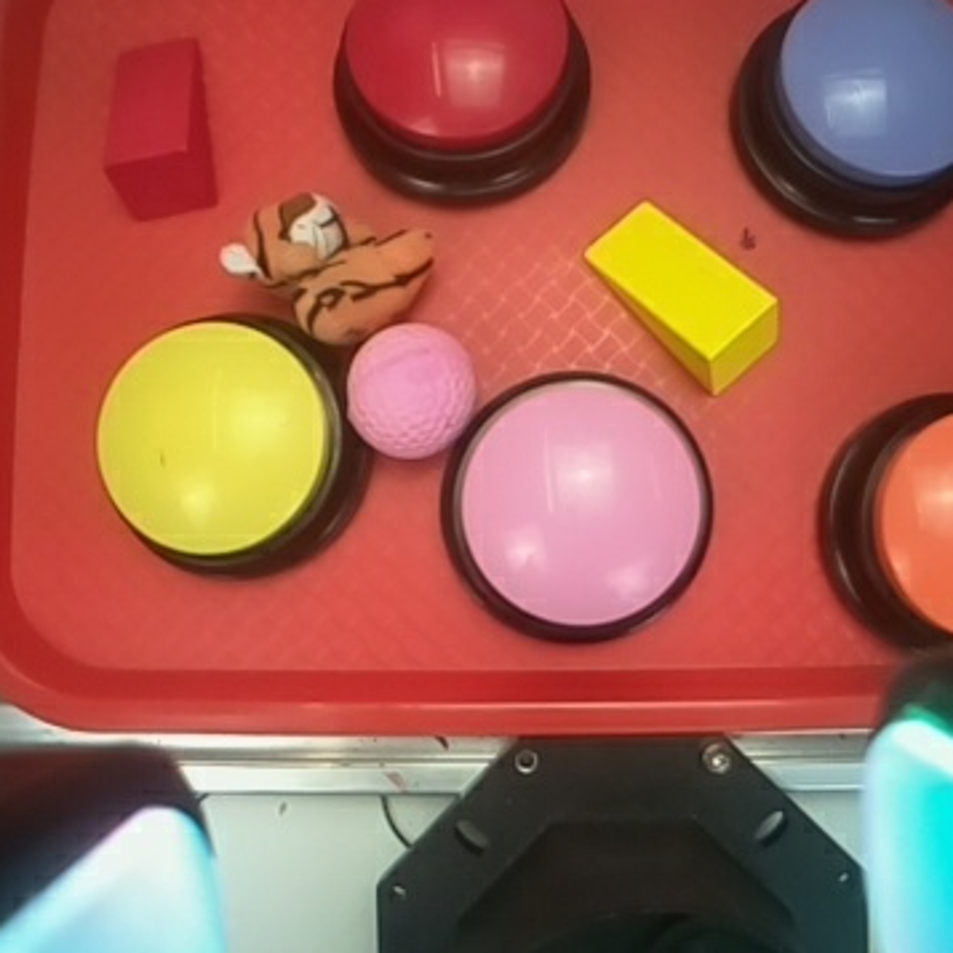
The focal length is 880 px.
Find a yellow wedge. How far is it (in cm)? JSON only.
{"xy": [684, 294], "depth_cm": 28.5}
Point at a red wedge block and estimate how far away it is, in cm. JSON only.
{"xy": [161, 126], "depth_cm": 28.1}
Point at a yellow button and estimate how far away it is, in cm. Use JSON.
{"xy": [217, 447], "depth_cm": 25.7}
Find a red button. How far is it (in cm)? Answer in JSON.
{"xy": [460, 65], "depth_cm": 27.0}
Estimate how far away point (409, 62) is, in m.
0.271
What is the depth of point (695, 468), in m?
0.263
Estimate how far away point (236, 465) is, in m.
0.258
